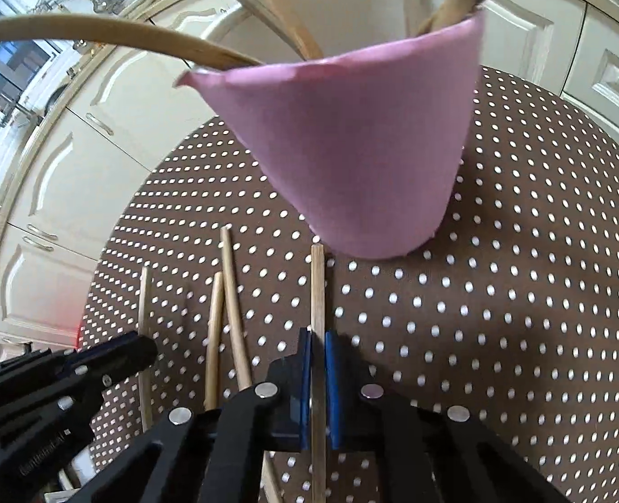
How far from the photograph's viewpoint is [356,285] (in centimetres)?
12.7

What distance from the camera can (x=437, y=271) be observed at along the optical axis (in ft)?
0.386

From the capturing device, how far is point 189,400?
135 millimetres

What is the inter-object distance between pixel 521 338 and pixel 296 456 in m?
0.119

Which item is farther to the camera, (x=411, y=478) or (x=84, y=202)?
(x=84, y=202)

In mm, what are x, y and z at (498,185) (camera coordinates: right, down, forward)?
(100, -37, 120)

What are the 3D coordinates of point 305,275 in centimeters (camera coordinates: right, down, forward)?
(-0.2, 1.2, 13.8)

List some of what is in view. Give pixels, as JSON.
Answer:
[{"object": "pink holder", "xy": [362, 155]}]

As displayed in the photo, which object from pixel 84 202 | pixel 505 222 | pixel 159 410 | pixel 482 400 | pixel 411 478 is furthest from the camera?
pixel 84 202

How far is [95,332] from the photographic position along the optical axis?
0.597 feet

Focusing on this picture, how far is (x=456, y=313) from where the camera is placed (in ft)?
0.356

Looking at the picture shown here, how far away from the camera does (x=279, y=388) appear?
0.076 meters

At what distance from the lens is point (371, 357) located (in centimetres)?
11.4

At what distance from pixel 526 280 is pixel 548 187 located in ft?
0.196

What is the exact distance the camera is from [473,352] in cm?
10.0

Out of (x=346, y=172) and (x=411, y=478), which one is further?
(x=346, y=172)

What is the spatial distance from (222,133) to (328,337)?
174 millimetres

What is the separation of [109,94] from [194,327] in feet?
3.167
